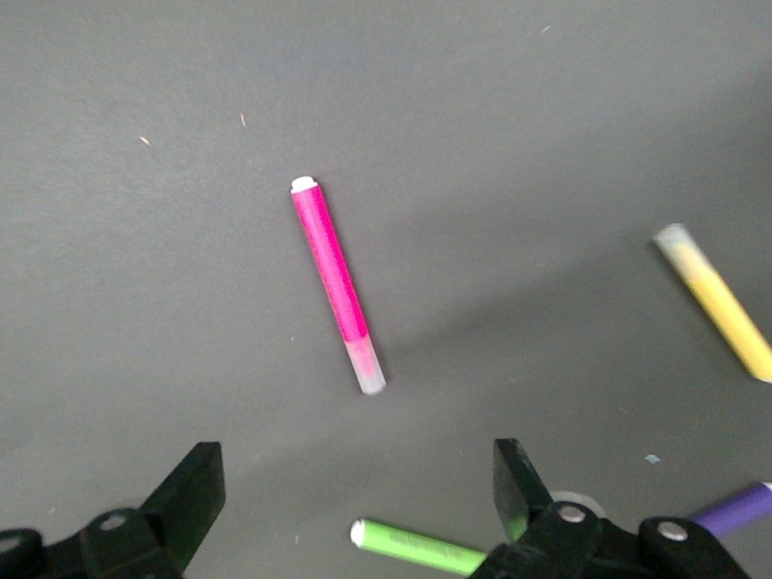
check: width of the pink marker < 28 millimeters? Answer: yep
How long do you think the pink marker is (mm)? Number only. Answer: 137
